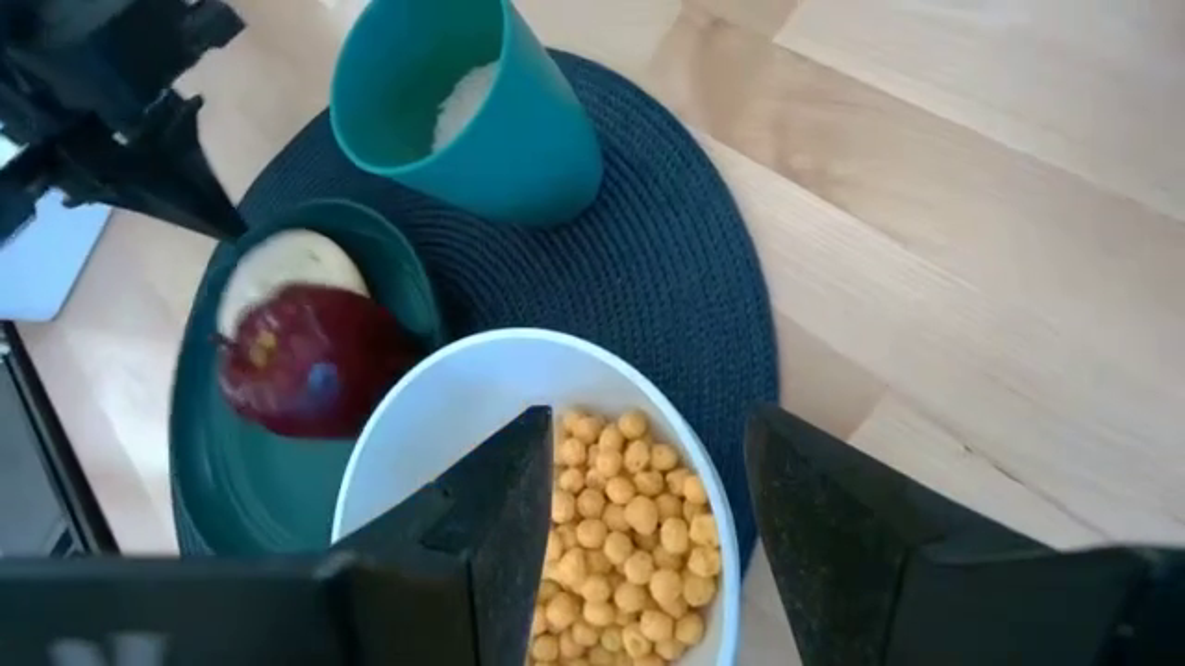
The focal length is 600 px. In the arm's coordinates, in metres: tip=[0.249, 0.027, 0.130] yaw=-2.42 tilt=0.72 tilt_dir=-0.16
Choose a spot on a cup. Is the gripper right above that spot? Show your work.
Cup: pixel (515, 169)
Spot straight below the gripper: (795, 436)
Gap right in the picture ≈ -0.079 m
Gap up in the picture ≈ 0.096 m
Picture right, in the arm's axes = (cos(yaw), sin(yaw)) = (cos(-2.42), sin(-2.42)) = (-0.751, -0.661)
Picture up, in the arm's axes = (-sin(yaw), cos(yaw)) = (0.661, -0.751)
Move = gap right · picture right + gap up · picture up = -0.079 · (-0.751, -0.661) + 0.096 · (0.661, -0.751) = (0.123, -0.020) m
New position = tip + move = (0.249, 0.027) + (0.123, -0.020) = (0.372, 0.007) m
Distance to move = √(0.123² + (-0.020)²) = 0.125 m
Lined up (within 0.02 m)? 0.125 ≥ 0.02, so no
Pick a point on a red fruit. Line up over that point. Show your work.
Red fruit: pixel (319, 352)
Spot straight below the gripper: (795, 436)
Gap right in the picture ≈ -0.171 m
Gap up in the picture ≈ 0.034 m
Picture right, in the arm's axes = (cos(yaw), sin(yaw)) = (cos(-2.42), sin(-2.42)) = (-0.751, -0.661)
Picture up, in the arm's axes = (-sin(yaw), cos(yaw)) = (0.661, -0.751)
Move = gap right · picture right + gap up · picture up = -0.171 · (-0.751, -0.661) + 0.034 · (0.661, -0.751) = (0.151, 0.087) m
New position = tip + move = (0.249, 0.027) + (0.151, 0.087) = (0.400, 0.114) m
Distance to move = √(0.151² + 0.087²) = 0.174 m
Lined up to begin with (within 0.02 m)? 0.174 ≥ 0.02, so no
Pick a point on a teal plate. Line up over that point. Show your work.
Teal plate: pixel (256, 480)
Spot straight below the gripper: (795, 436)
Gap right in the picture ≈ -0.304 m
Gap up in the picture ≈ -0.026 m
Picture right, in the arm's axes = (cos(yaw), sin(yaw)) = (cos(-2.42), sin(-2.42)) = (-0.751, -0.661)
Picture up, in the arm's axes = (-sin(yaw), cos(yaw)) = (0.661, -0.751)
Move = gap right · picture right + gap up · picture up = -0.304 · (-0.751, -0.661) + (-0.026) · (0.661, -0.751) = (0.211, 0.220) m
New position = tip + move = (0.249, 0.027) + (0.211, 0.220) = (0.460, 0.247) m
Distance to move = √(0.211² + 0.220²) = 0.305 m
Lined up to begin with (within 0.02 m)? 0.305 ≥ 0.02, so no
